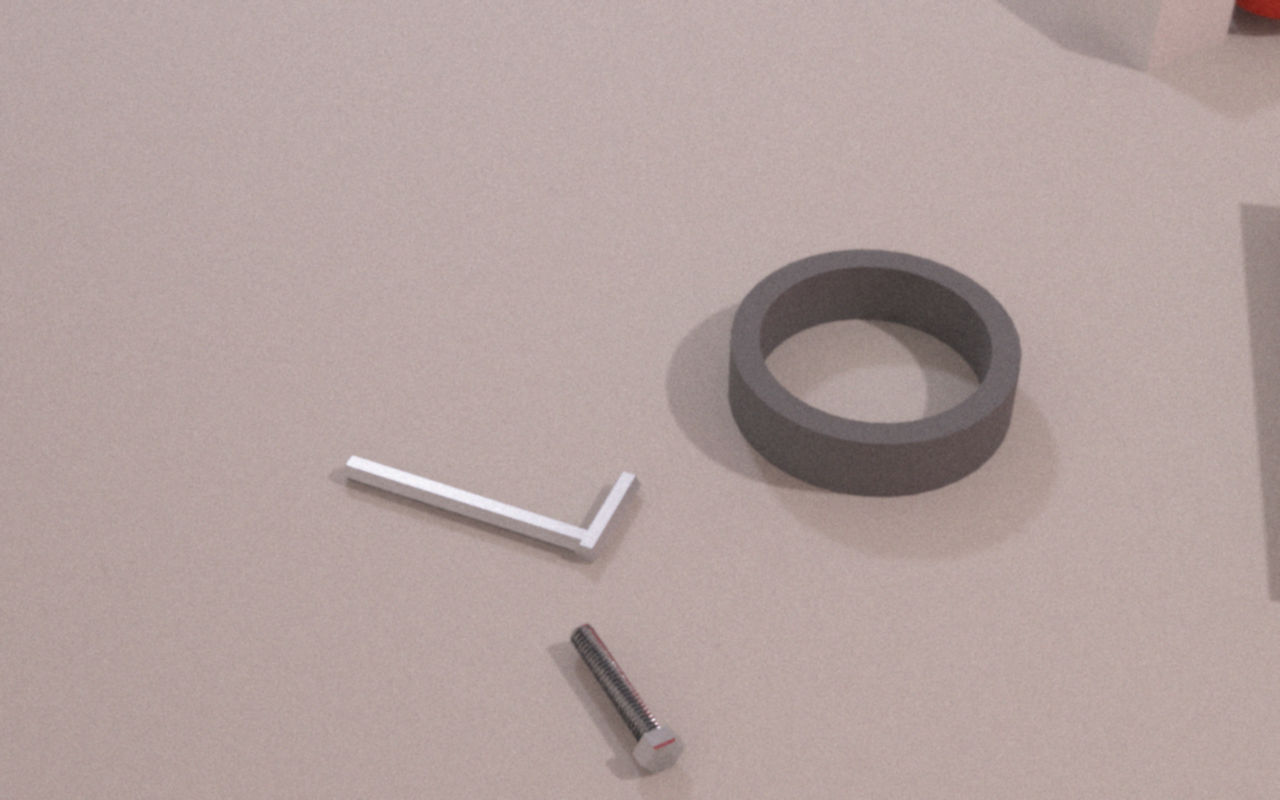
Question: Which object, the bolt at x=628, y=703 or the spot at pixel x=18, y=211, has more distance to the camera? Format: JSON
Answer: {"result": "spot at pixel x=18, y=211"}

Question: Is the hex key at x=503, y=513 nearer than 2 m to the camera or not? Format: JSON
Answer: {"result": true}

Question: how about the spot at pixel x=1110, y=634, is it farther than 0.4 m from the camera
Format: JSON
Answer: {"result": true}

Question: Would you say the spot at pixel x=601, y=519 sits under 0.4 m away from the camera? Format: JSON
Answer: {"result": false}

